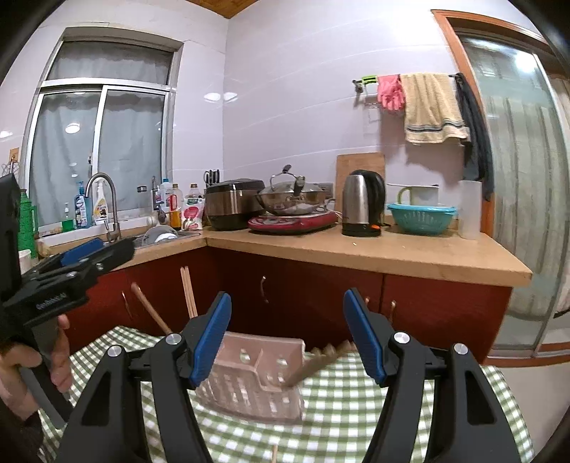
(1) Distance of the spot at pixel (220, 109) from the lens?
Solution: Somewhere near 149.4 centimetres.
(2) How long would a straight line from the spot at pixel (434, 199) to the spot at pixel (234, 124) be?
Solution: Straight line: 142.4 centimetres.
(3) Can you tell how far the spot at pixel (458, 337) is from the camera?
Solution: Depth: 39.4 centimetres.
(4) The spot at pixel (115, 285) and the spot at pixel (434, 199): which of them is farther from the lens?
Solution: The more distant is the spot at pixel (434, 199).
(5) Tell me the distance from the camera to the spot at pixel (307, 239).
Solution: 73.4 centimetres, roughly.
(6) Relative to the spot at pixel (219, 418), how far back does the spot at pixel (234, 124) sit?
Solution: I'd say 119.7 centimetres.
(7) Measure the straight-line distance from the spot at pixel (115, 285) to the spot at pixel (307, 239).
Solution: About 69.8 centimetres, straight-line.
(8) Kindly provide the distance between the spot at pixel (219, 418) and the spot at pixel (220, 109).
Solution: roughly 188.3 centimetres
